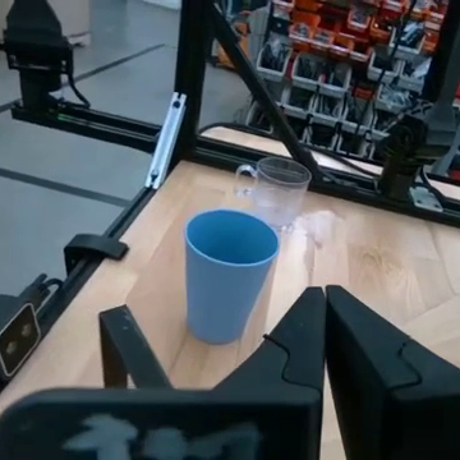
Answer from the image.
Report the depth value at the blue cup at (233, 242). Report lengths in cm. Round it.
around 39 centimetres
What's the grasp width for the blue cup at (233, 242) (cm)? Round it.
around 7 centimetres
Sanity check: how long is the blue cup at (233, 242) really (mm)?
around 122 millimetres
